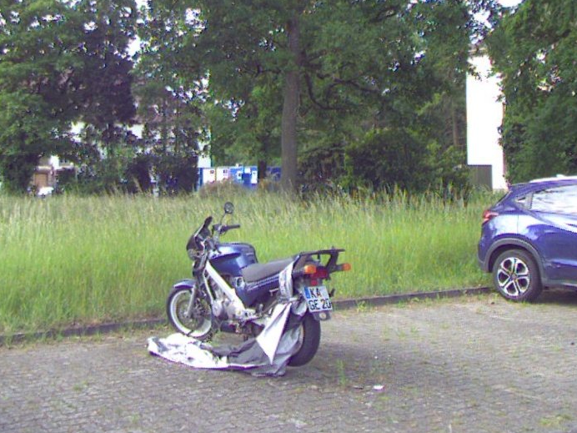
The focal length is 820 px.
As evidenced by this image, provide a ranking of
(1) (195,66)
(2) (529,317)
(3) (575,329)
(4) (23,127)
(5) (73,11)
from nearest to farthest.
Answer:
(3) (575,329)
(2) (529,317)
(1) (195,66)
(4) (23,127)
(5) (73,11)

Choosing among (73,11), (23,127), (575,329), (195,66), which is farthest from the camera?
(73,11)

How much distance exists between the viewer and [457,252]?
12.8 meters

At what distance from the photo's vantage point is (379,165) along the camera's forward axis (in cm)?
3509

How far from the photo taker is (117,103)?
50775 mm

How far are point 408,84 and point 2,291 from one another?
2677cm

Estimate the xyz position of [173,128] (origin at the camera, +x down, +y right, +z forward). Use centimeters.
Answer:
(-524, -724, 5045)

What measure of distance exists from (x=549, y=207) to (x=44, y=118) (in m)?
41.4

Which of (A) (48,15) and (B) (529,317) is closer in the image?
(B) (529,317)

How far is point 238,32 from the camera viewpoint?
2675 cm

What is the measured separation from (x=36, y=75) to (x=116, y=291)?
44.1 metres

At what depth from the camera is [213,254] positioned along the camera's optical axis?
7648 mm

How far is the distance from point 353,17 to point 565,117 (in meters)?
8.04

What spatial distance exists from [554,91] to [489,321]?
24027mm

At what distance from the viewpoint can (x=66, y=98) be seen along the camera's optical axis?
52.0 metres

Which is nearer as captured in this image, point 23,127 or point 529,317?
point 529,317

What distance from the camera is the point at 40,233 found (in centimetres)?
845

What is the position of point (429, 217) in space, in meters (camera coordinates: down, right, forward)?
(-0.01, 2.03, 12.59)

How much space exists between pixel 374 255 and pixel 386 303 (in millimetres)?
1286

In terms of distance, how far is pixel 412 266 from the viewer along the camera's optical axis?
1196cm

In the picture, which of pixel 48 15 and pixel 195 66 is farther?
pixel 48 15

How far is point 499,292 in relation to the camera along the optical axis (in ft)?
37.2

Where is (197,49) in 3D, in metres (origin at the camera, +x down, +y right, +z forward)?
(-5.30, -3.04, 26.80)
